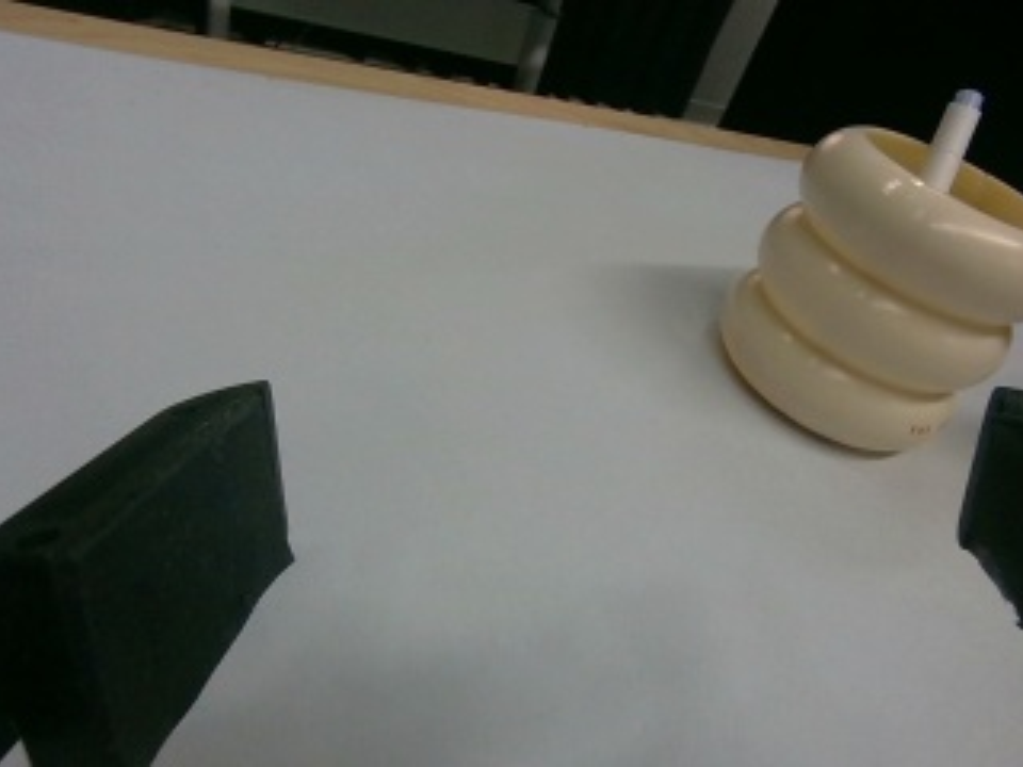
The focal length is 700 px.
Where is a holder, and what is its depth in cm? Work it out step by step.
Pixel: (893, 295)
Edges: (769, 230), (1002, 357)
Span in pixels = sqrt((1002 - 769)^2 + (357 - 230)^2) = 265 px
True span ≈ 9.5 cm
Depth = focal length * true span / span in pixels = 700 * 9.5 / 265 = 25.1 cm
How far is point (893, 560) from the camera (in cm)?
23.6
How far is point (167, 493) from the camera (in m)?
0.06
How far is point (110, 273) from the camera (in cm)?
21.4
